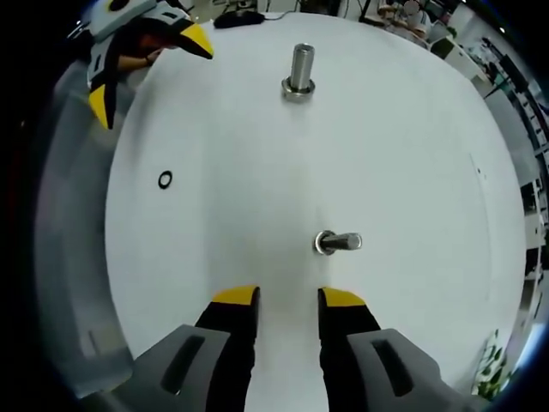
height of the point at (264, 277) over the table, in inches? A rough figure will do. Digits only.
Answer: 0
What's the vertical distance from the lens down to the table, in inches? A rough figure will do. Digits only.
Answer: 6
